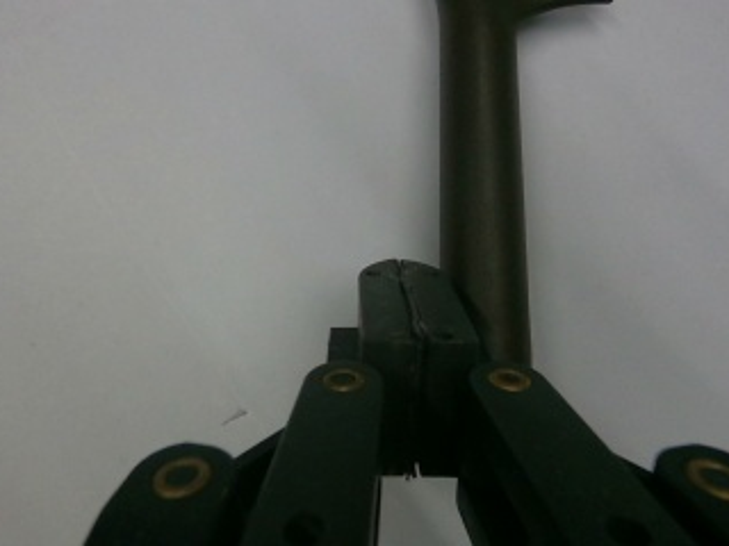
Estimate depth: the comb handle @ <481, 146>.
Approximately 94 mm.
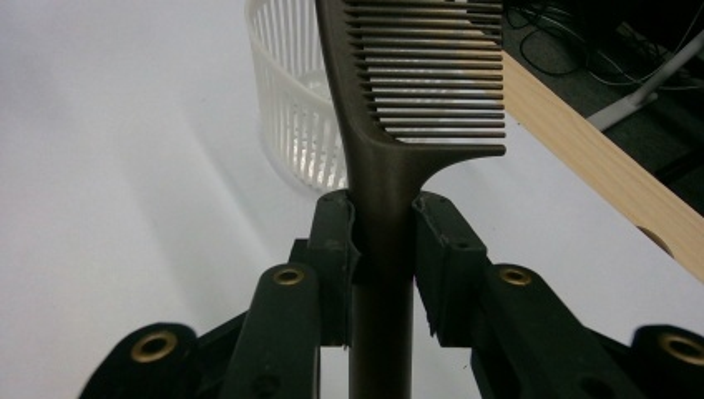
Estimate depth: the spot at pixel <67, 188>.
Approximately 236 mm.
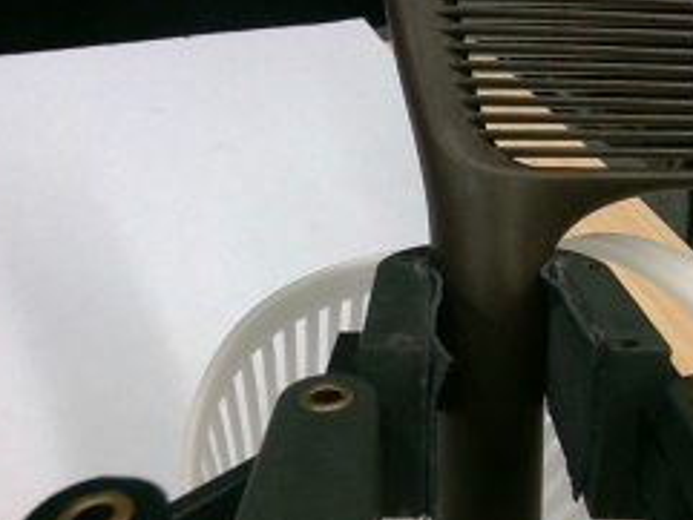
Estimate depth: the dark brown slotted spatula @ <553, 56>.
Approximately 82 mm.
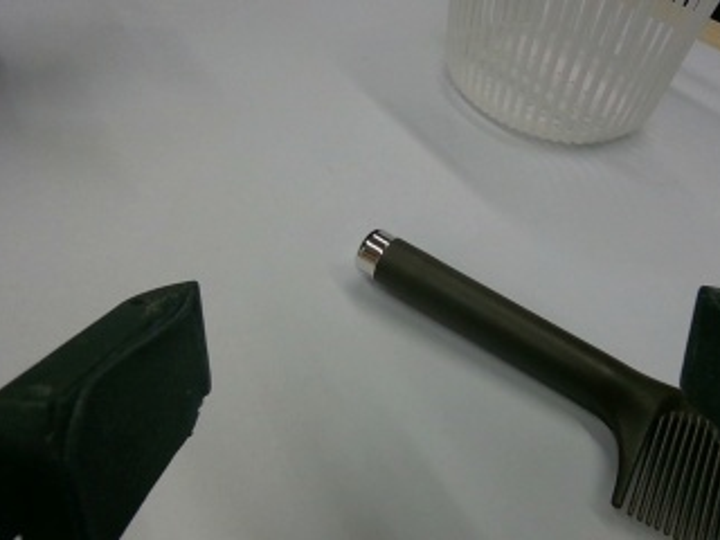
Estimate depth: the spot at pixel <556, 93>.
Approximately 226 mm.
